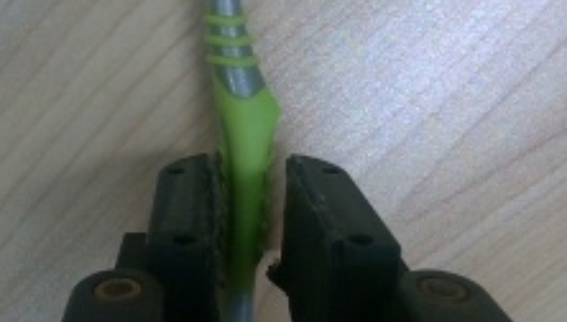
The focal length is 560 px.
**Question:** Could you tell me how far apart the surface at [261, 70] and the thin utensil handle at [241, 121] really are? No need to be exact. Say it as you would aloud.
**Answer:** Two centimetres.

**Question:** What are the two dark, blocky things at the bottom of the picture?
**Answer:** The gripper's fingers

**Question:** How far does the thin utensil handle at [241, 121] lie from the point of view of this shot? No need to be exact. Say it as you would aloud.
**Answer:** Nine centimetres.

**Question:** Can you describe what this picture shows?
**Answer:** A green and grey handle, like that of a toothbrush, lies between the two black fingers of a gripper on a pale wood-grain surface.

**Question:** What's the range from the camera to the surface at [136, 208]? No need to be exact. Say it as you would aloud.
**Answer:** Eleven centimetres.

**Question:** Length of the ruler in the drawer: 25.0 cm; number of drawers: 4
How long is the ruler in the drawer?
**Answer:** 25.0 cm

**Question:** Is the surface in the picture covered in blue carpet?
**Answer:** No, it's pale with a wood grain.

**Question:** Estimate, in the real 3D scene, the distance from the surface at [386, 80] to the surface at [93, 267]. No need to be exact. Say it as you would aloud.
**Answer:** Seven centimetres.

